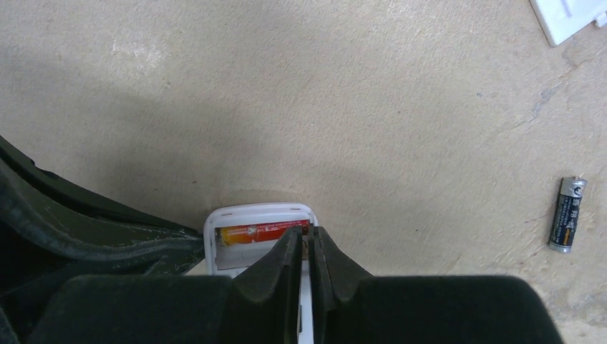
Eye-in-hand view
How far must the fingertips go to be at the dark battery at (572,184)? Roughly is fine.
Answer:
The dark battery at (572,184) sits 15 cm from the gripper's fingertips.
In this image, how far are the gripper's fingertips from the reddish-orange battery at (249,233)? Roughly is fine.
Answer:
The straight-line distance between the gripper tips and the reddish-orange battery at (249,233) is 3 cm.
